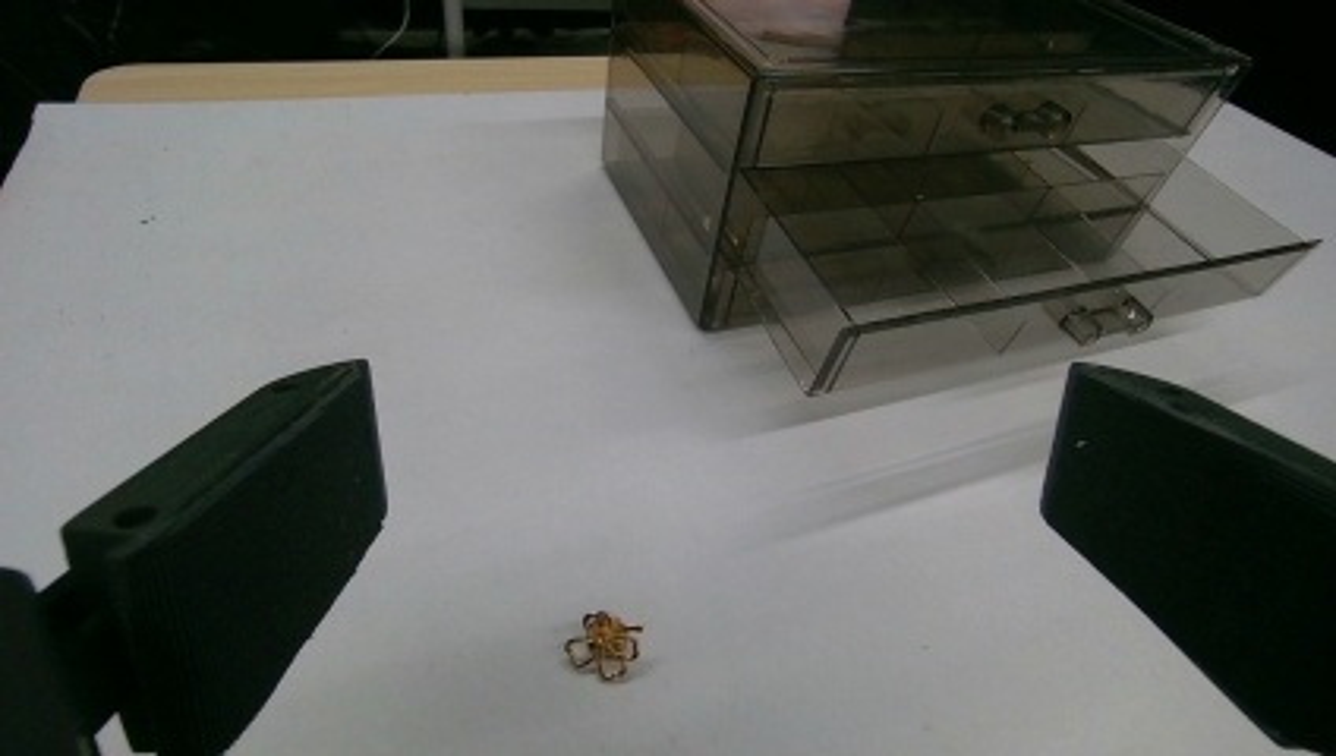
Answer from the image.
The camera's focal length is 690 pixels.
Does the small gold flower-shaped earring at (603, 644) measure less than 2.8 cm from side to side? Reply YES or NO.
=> YES
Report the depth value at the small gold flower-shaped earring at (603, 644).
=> 180 mm
